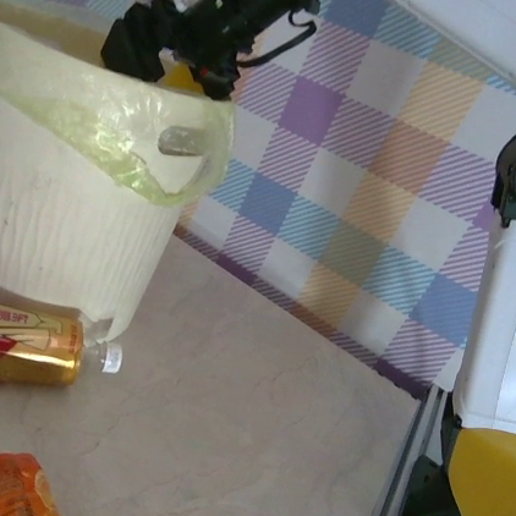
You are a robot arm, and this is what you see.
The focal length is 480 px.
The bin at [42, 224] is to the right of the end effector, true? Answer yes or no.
no

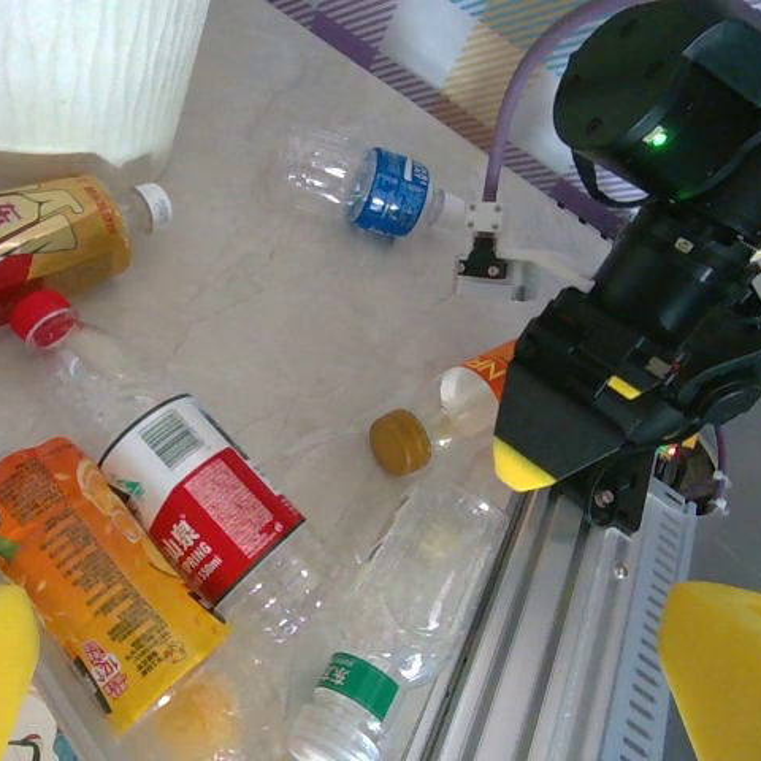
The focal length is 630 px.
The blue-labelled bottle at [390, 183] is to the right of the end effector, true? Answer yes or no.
yes

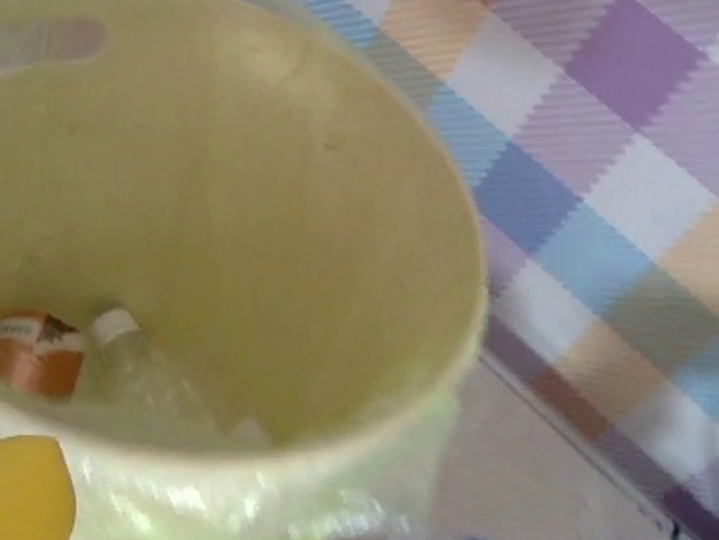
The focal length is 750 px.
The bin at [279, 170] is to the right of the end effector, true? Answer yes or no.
no

